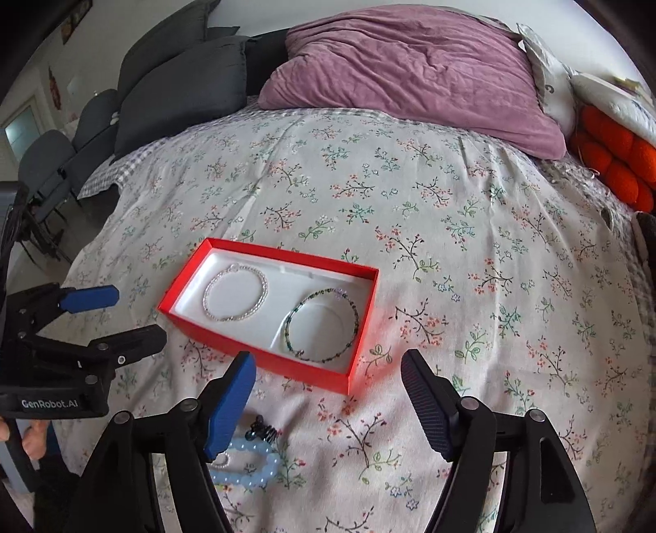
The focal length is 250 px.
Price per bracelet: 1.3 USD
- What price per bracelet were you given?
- 1.3 USD
- quick q: the point near [263, 433] farther from cam than the purple pillow near [410, 78]? (yes/no)
- No
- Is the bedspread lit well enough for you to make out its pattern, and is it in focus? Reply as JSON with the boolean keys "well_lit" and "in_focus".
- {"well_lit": true, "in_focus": true}
- Depth reading at the red box near [263, 357] in centimeters?
- 17.6 cm
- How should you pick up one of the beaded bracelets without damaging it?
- Pinch it gently and lift it slowly, without pulling hard on the string of beads.
- Which is farther out, the spot at pixel [130, 174] or the spot at pixel [420, 260]?
- The spot at pixel [130, 174]
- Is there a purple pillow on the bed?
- Yes, there is a purple pillow at the far end of the bed.
- Length of the straight line joining the red box near [263, 357] and the point near [263, 433] in centimeters?
- 6.5 cm
